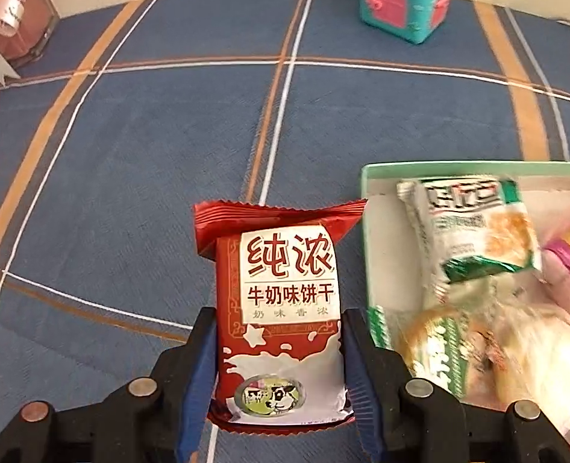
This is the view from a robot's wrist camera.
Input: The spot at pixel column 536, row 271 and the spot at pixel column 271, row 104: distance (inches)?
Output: 8.7 in
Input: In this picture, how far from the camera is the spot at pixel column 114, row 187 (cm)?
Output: 26.4 cm
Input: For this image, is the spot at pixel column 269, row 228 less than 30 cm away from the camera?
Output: yes
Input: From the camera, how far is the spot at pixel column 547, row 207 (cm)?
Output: 21.9 cm
